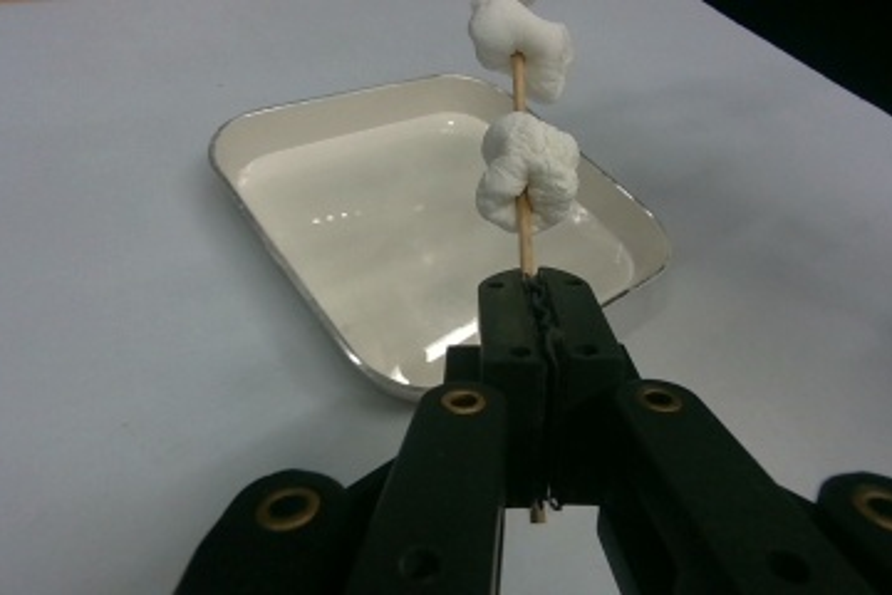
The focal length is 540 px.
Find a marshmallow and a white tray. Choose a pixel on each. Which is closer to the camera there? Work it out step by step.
Marshmallow: pixel (531, 154), depth ≈ 9.7 cm
White tray: pixel (348, 167), depth ≈ 23.8 cm
Compare the depths: 9.7 < 23.8
Closer to the camera: marshmallow
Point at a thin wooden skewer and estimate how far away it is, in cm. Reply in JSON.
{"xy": [524, 209], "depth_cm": 10.2}
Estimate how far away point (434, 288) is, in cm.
20.5
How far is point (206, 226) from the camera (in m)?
0.20
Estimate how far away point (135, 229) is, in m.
0.19
